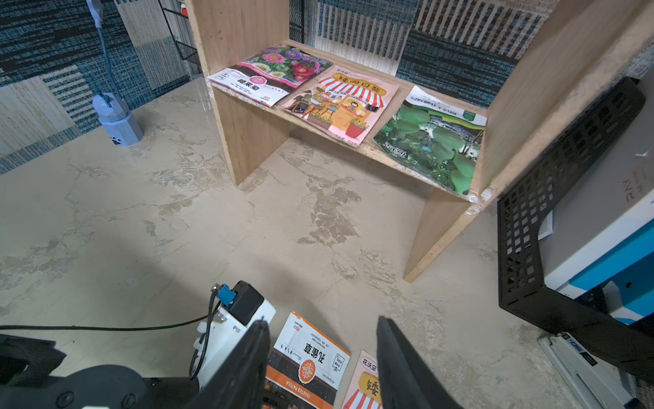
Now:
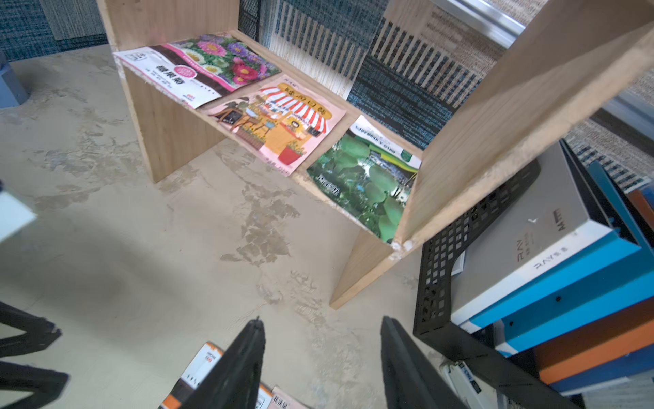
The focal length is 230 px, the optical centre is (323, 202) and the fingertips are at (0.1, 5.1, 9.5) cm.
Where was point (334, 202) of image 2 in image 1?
[403, 164]
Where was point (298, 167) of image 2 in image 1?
[364, 139]
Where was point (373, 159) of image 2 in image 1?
[435, 122]
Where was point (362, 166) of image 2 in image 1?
[425, 129]
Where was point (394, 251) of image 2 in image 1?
[471, 204]
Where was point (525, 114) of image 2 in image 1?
[610, 21]
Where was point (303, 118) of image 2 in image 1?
[360, 98]
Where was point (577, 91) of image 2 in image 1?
out of view
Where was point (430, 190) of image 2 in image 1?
[503, 137]
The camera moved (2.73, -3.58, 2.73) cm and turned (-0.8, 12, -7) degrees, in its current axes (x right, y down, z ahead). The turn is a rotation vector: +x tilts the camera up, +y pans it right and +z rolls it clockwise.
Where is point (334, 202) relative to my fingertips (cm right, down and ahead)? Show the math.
In image 1: (403, 164)
Lens distortion: small, but non-square pixels can throw off triangulation
Estimated depth ≈ 24.6 cm
Right of the camera ≈ 1.3 cm
Down from the camera ≈ -0.1 cm
Offset = (right, down, depth) − fingertips = (1.3, -0.1, 24.6) − (0.1, 5.1, 9.5) = (1.2, -5.2, 15.1) cm
Between the fingers? no
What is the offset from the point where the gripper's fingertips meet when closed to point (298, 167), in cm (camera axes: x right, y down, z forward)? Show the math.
In image 1: (364, 139)
Lens distortion: small, but non-square pixels can throw off triangulation
Estimated depth ≈ 25.4 cm
Right of the camera ≈ -2.7 cm
Down from the camera ≈ -3.6 cm
Offset = (right, down, depth) − fingertips = (-2.7, -3.6, 25.4) − (0.1, 5.1, 9.5) = (-2.8, -8.7, 15.9) cm
Between the fingers? no
